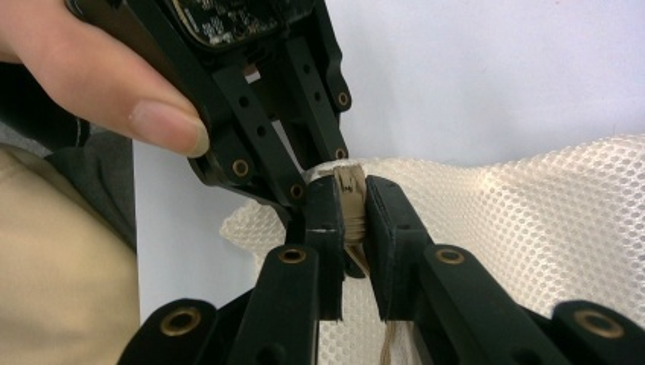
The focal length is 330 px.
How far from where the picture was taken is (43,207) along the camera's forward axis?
20.7cm

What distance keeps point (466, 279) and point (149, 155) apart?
0.175 m

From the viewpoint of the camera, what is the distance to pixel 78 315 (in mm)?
196

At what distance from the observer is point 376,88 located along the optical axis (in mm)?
186

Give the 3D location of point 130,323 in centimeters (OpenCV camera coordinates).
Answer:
(-12.1, 8.9, 20.7)

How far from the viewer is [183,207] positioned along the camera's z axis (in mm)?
172

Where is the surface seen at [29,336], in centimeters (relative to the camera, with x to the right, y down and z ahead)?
(-16.0, 8.5, 18.0)

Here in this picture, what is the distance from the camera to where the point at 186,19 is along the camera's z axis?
0.090 meters

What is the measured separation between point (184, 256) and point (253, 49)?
109mm

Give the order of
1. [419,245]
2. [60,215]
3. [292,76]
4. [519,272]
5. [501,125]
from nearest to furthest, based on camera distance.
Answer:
[419,245] < [292,76] < [519,272] < [501,125] < [60,215]

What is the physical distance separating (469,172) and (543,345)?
0.127 meters

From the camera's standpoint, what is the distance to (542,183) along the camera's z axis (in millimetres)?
151

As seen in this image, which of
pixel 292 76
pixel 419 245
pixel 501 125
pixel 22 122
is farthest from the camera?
pixel 22 122

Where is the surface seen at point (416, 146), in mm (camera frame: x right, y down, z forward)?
(50, -19, 175)

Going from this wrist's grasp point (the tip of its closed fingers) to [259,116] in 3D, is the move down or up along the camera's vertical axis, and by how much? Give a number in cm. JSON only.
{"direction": "up", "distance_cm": 2.8}

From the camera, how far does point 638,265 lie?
13.8cm

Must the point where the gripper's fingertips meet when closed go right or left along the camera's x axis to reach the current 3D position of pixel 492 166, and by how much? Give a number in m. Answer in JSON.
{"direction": "right", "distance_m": 0.073}

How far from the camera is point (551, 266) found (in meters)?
0.147

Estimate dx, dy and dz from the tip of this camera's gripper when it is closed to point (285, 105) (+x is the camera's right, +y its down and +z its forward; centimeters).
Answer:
(-2.4, -3.8, 2.4)

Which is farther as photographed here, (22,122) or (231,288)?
(22,122)

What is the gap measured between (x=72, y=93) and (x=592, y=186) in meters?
0.196

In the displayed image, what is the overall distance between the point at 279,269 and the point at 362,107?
13.8 centimetres

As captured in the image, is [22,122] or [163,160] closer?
[163,160]

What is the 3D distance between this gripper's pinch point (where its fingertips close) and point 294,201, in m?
0.019

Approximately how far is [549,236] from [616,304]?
0.036 m

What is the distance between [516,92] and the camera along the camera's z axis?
0.182 m

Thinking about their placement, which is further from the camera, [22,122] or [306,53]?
[22,122]
